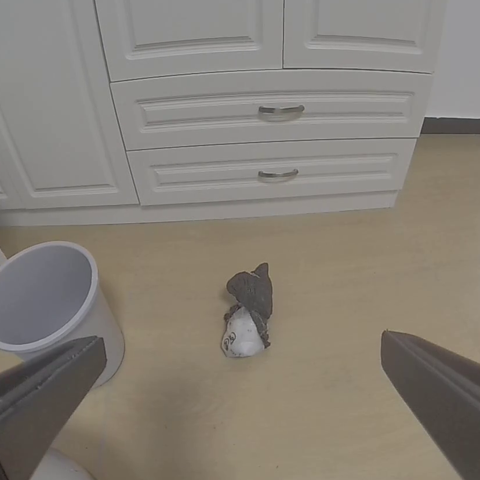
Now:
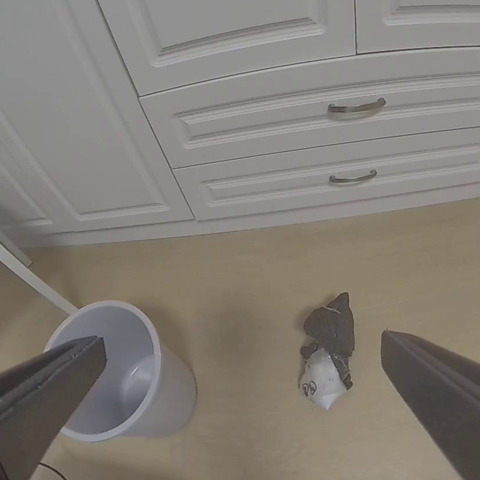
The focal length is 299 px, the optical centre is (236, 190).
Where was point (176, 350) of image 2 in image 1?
[109, 315]
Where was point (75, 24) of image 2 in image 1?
[72, 15]
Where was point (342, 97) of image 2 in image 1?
[270, 101]
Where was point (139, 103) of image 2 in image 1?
[109, 88]
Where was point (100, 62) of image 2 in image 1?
[84, 49]
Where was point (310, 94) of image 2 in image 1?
[245, 96]
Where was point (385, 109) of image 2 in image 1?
[305, 115]
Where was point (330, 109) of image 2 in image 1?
[260, 110]
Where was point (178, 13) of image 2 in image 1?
[152, 20]
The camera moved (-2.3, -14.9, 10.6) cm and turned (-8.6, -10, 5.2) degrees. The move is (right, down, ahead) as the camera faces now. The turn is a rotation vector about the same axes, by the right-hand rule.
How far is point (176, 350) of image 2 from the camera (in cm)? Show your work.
In image 1: (109, 315)
Lens distortion: too large to triangulate
Estimated depth ≈ 62.5 cm
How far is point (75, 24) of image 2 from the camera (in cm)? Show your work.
In image 1: (72, 15)
Lens distortion: too large to triangulate
Estimated depth ≈ 43.0 cm
